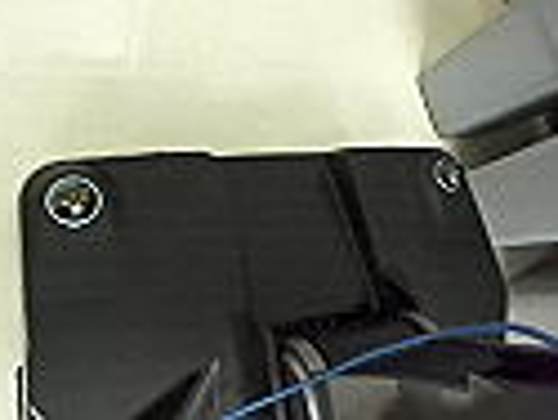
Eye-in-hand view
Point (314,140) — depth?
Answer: 929 millimeters
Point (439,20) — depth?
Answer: 1199 millimeters
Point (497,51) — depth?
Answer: 888 millimeters
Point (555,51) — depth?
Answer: 810 millimeters
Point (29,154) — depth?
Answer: 685 millimeters
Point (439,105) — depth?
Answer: 1052 millimeters
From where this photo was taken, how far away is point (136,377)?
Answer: 408 millimeters
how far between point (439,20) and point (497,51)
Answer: 378 millimeters
